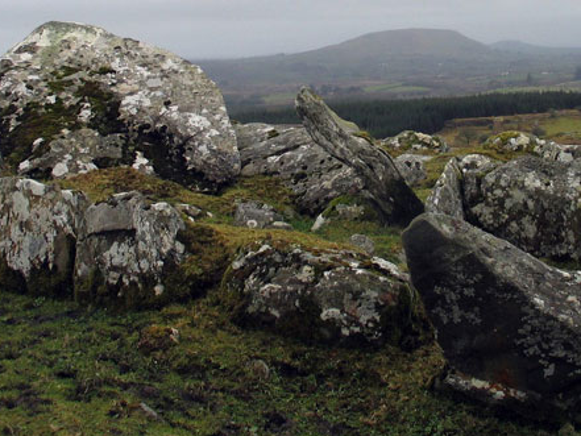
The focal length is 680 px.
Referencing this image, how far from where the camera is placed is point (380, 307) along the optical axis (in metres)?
9.15

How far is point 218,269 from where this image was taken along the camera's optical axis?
1087cm

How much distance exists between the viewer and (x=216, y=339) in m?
9.44

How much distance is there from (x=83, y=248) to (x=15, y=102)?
10.2 meters

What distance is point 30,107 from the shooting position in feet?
62.9

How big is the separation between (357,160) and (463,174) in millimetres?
2308

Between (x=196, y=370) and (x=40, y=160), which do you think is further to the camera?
(x=40, y=160)

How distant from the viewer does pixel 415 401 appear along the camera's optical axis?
8040 mm

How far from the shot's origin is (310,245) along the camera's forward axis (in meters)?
10.4

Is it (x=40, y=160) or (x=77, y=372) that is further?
(x=40, y=160)

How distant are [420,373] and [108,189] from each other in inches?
395

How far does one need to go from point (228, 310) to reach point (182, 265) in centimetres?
131

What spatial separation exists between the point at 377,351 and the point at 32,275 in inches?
227

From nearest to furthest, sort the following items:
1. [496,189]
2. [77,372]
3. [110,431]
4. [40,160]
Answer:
[110,431], [77,372], [496,189], [40,160]

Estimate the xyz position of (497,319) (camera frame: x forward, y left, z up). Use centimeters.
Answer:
(770, -234, -114)

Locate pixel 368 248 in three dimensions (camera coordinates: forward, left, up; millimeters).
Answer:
(13095, -1500, -574)

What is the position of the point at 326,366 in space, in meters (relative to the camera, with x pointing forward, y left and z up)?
(8.74, -0.46, -1.88)

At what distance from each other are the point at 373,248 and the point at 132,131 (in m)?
8.70

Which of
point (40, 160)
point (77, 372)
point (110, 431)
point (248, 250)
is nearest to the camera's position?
point (110, 431)

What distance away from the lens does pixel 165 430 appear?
7.31m

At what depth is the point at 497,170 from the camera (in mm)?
14164

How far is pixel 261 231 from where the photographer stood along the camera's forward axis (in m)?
12.2
